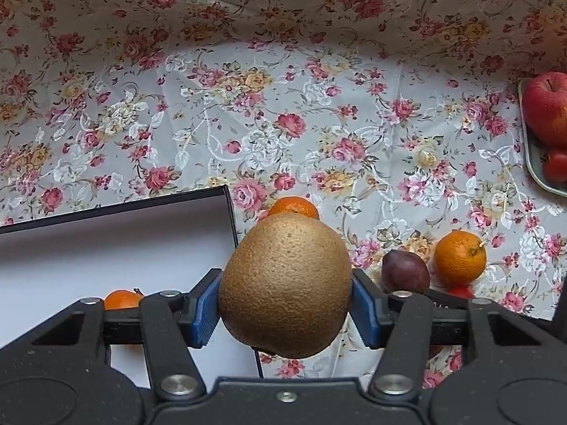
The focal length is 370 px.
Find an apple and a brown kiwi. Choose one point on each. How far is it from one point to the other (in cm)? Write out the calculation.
Apple: pixel (556, 111), depth: about 26.9 cm
Brown kiwi: pixel (285, 286), depth: about 11.1 cm
Gap across the image: about 27.3 cm
Depth gap = 26.9 - 11.1 = 15.8 cm
Total distance = sqrt(gap across the image^2 + depth gap^2) = sqrt(27.3^2 + 15.8^2) = 31.5 cm
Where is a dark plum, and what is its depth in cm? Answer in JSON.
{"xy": [405, 272], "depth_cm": 24.8}
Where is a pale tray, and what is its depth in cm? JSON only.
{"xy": [536, 162], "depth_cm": 31.1}
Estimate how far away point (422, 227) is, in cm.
28.8
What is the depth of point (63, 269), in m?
0.26
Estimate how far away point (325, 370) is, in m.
0.24
